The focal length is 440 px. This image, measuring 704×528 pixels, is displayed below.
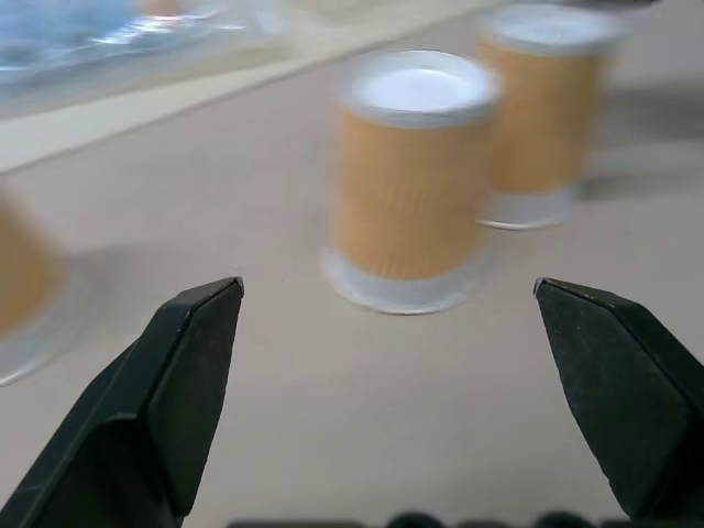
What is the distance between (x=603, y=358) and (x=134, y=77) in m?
0.372

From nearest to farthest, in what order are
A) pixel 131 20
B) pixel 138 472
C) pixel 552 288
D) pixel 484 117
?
pixel 138 472 → pixel 552 288 → pixel 484 117 → pixel 131 20

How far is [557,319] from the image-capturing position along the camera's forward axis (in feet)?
0.286

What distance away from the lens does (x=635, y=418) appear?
69mm

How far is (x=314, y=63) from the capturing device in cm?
35.1

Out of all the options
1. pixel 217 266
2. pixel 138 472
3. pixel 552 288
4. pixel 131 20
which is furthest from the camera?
pixel 131 20

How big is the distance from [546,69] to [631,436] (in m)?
0.149

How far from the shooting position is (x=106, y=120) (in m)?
0.301

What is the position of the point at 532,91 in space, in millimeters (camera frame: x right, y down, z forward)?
(74, -71, 176)

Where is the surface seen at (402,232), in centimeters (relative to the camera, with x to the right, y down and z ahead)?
(1.9, -1.3, 16.6)

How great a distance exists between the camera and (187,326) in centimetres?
7.2

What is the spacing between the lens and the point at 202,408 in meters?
0.075

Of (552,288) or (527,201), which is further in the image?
(527,201)

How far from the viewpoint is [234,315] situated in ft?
0.322

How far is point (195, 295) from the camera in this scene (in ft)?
0.277

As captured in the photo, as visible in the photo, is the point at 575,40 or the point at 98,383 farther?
the point at 575,40

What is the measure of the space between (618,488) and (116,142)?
1.018 feet

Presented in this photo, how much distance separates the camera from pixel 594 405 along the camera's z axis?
81mm

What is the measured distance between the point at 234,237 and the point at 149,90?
19.0 centimetres

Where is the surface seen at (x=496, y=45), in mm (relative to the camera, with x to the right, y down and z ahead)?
(58, -89, 174)

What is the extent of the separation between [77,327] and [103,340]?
0.64 inches

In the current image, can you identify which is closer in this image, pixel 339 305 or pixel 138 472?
pixel 138 472

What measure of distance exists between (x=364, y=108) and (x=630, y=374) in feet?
0.352
